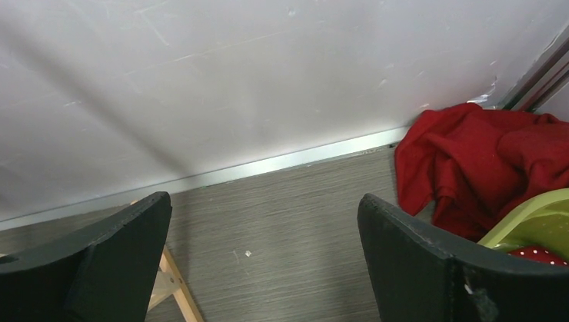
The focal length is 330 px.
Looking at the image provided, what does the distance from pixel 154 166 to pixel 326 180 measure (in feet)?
0.795

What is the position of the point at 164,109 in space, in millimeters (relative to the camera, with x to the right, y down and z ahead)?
(-126, -54, 344)

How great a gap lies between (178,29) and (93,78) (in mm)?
95

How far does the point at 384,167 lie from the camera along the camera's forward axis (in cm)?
46.6

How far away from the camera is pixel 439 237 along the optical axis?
0.094m

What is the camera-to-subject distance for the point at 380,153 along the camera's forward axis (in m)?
0.474

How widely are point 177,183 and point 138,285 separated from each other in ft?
1.338

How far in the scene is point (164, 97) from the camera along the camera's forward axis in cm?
32.7

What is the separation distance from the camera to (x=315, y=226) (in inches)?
17.70

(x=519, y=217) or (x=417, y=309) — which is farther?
(x=519, y=217)

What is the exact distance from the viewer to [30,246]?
19.75 inches

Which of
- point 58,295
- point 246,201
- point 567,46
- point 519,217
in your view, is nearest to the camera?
point 58,295

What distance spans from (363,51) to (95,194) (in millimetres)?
443

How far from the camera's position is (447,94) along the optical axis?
43.7 centimetres

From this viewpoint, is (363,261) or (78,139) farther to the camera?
(363,261)

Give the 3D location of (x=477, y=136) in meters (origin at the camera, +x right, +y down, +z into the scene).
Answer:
(0.230, -0.030, 0.408)

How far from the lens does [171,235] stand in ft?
1.551

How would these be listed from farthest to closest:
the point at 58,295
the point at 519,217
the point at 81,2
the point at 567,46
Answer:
the point at 567,46
the point at 519,217
the point at 81,2
the point at 58,295

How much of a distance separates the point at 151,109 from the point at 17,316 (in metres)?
0.308

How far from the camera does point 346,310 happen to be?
0.407m

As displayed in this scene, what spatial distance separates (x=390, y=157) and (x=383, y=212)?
14.53 inches

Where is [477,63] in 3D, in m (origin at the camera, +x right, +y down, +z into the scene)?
(0.217, -0.110, 0.383)

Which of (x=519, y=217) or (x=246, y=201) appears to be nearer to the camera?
(x=519, y=217)
